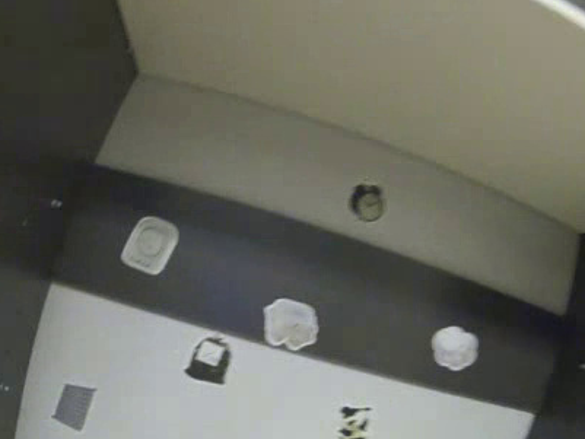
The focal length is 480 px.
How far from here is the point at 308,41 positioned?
31.1 cm

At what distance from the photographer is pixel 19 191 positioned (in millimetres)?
260

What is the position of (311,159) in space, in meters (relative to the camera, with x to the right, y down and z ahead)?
(0.017, -0.062, 0.419)

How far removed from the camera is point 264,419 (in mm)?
366

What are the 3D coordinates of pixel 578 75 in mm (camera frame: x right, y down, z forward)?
(169, -110, 233)

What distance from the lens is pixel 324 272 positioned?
0.400 meters

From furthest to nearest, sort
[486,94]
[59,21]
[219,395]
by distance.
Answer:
1. [219,395]
2. [486,94]
3. [59,21]

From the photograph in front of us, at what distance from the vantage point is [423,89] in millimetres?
324

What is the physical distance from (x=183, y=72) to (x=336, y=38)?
16.2 cm

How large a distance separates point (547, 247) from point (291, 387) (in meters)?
0.305

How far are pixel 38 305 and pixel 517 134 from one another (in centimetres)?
41.4

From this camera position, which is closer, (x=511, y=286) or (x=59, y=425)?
(x=59, y=425)

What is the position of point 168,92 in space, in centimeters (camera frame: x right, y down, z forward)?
(-11.2, -14.0, 41.6)

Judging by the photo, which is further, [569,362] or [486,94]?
[569,362]

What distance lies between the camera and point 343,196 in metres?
0.416

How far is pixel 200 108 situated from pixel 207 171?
7.1 centimetres

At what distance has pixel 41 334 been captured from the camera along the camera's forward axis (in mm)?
353

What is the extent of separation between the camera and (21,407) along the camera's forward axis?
0.335 metres

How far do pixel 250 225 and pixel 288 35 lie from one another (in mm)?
183

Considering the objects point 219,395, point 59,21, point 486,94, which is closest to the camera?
point 59,21

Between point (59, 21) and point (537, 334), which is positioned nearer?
point (59, 21)

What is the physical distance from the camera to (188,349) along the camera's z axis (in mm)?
371

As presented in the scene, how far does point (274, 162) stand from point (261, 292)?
13.1 centimetres
